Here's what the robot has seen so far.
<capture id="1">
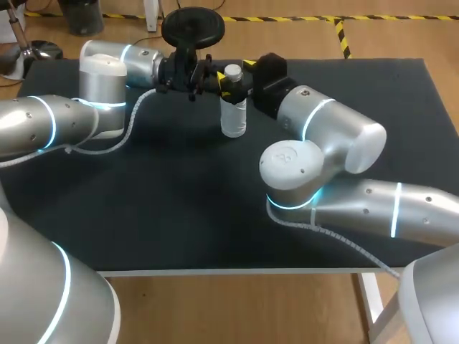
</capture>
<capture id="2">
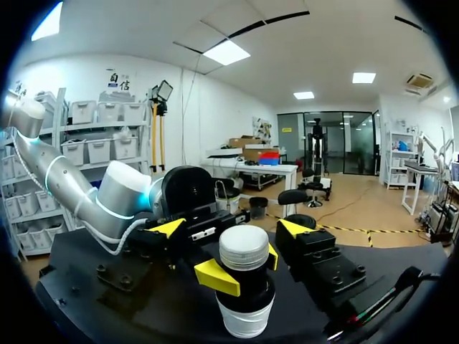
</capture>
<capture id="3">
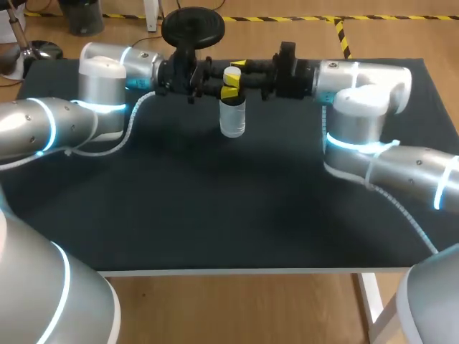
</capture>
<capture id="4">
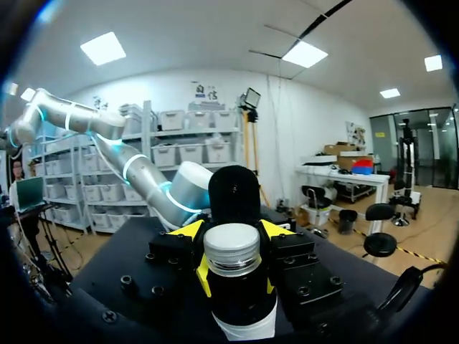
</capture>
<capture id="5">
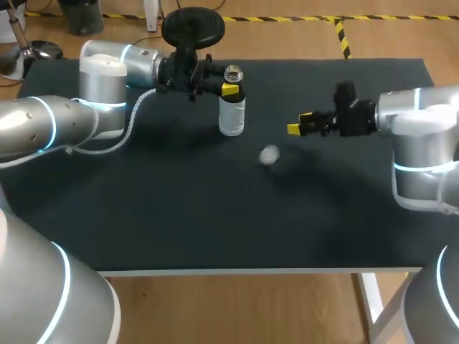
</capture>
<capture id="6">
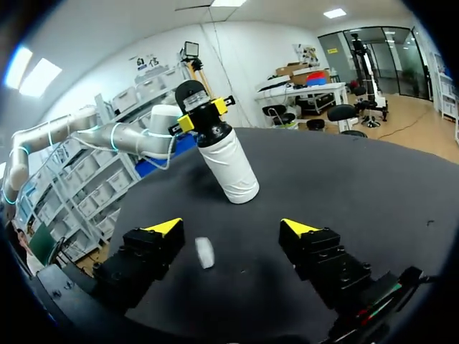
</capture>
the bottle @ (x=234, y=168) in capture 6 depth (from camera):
0.23 meters
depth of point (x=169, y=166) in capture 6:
0.67 meters
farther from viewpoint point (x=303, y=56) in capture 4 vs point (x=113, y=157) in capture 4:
point (x=303, y=56) in capture 4
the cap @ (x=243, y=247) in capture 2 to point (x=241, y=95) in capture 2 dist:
4.08 meters
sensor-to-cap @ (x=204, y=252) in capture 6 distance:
0.18 meters
